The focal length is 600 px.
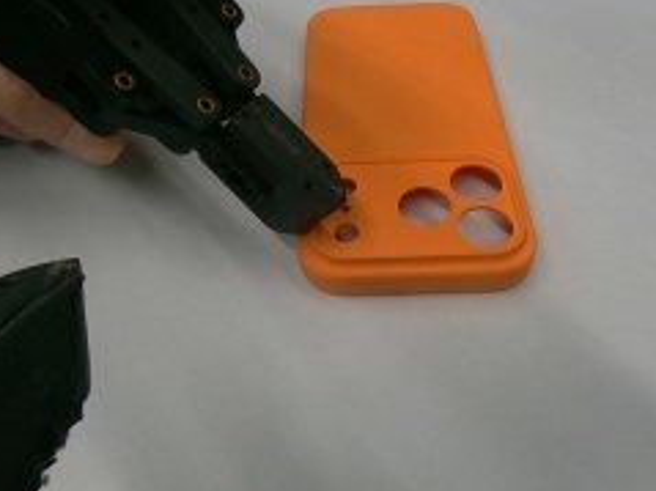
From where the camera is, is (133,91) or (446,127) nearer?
(133,91)

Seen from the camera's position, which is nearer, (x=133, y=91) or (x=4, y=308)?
(x=4, y=308)

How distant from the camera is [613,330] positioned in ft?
0.577

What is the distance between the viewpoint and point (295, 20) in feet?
0.950

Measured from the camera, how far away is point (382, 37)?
0.835ft

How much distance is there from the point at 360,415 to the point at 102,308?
0.091m

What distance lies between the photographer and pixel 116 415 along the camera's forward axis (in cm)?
17.0

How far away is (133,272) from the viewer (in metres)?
0.200

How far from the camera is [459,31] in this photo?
0.253 m

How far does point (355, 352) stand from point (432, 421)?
29 mm

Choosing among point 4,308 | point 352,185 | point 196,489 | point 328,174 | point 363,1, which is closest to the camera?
point 4,308

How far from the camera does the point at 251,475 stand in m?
0.157

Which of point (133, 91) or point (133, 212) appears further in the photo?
point (133, 212)

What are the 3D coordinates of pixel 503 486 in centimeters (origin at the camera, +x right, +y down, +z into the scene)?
(4.4, 6.1, 15.1)

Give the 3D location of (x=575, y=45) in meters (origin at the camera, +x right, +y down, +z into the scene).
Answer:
(0.109, -0.089, 0.263)

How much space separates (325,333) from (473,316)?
4.5 centimetres

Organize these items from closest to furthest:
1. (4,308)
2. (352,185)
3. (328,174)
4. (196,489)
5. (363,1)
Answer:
(4,308) < (196,489) < (328,174) < (352,185) < (363,1)

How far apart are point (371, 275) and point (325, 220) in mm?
25

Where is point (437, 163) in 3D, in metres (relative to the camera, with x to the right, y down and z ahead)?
(0.037, -0.028, 0.203)

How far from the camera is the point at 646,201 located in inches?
8.08

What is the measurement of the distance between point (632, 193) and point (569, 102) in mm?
51

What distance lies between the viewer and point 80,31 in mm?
155

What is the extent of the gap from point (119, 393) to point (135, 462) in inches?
0.86
